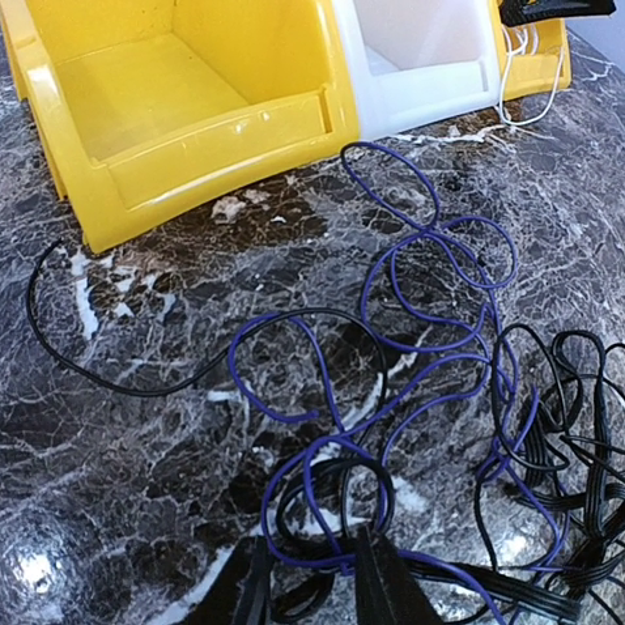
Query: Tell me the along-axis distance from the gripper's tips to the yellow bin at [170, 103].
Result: about 6.9 inches
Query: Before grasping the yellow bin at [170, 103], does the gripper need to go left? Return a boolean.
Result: true
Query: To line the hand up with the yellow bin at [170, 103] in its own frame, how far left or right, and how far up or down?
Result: 2.9 inches to the left; 4.0 inches up
